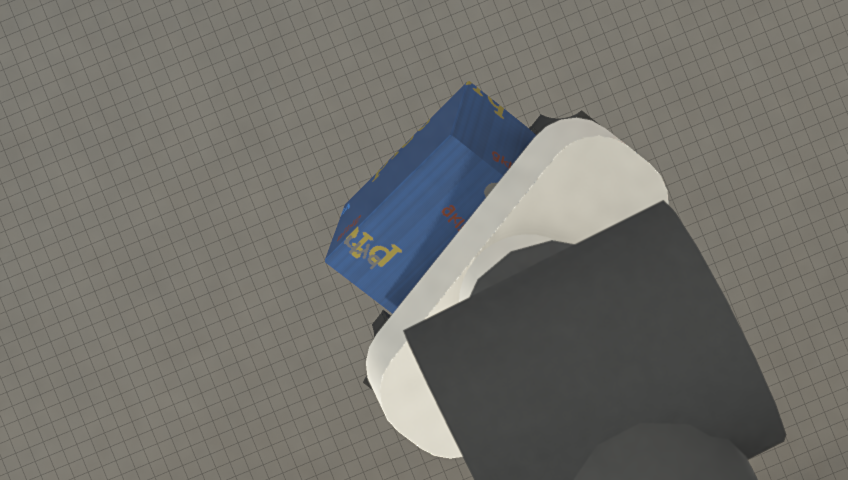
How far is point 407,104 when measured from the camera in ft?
6.924

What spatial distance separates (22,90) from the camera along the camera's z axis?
6.923ft

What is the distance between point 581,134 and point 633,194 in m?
0.029

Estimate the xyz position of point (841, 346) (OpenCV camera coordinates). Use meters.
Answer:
(0.328, 0.084, 2.111)

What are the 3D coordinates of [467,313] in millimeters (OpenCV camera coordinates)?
(13, 23, 828)

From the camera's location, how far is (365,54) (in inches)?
83.08

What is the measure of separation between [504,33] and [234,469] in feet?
1.322

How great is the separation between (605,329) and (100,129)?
4.410 ft

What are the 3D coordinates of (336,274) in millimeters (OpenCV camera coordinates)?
(-69, 27, 2111)

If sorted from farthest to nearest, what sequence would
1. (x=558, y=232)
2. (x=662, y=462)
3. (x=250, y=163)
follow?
(x=250, y=163), (x=558, y=232), (x=662, y=462)

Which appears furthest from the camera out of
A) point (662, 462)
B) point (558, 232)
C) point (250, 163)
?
point (250, 163)

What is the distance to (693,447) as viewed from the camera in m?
0.805

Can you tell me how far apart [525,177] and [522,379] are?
17.9 cm

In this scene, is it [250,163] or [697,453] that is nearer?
[697,453]

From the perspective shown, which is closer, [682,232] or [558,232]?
[682,232]

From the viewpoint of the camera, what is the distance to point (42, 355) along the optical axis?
2.111m

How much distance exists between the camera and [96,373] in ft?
6.925

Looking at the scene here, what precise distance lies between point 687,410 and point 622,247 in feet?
0.179

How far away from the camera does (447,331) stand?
2.704ft

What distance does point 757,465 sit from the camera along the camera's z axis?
211.2 centimetres

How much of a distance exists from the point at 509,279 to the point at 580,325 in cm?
4.1

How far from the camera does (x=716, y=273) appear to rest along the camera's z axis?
2111mm

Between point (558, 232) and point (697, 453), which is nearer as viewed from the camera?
point (697, 453)
